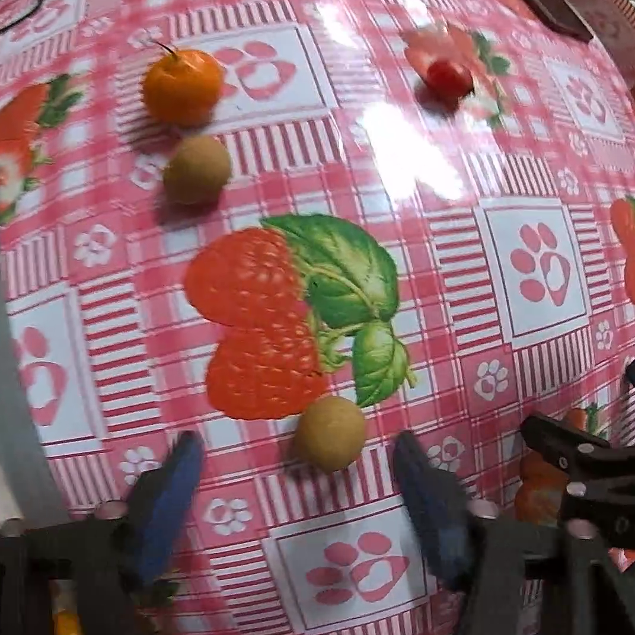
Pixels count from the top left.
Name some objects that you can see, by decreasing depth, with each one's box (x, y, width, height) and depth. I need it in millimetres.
1. red cherry tomato: [425, 59, 49, 41], 131 mm
2. brown round fruit: [292, 395, 74, 78], 121 mm
3. brown round fruit: [163, 136, 69, 70], 116 mm

